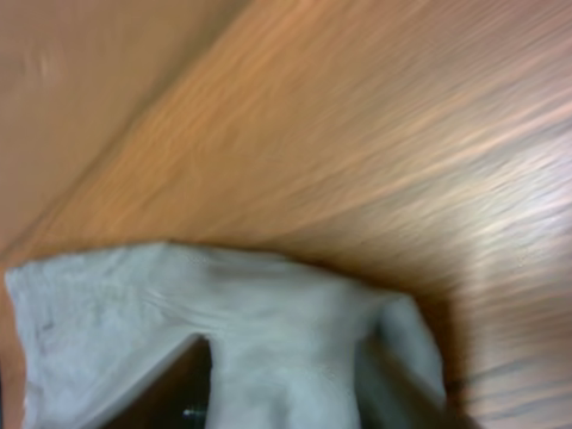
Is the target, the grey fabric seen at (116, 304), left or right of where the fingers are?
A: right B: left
B
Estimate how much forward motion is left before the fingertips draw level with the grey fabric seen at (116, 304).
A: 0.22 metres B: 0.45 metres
A
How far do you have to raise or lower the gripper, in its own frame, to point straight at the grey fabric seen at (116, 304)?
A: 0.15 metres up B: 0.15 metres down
B
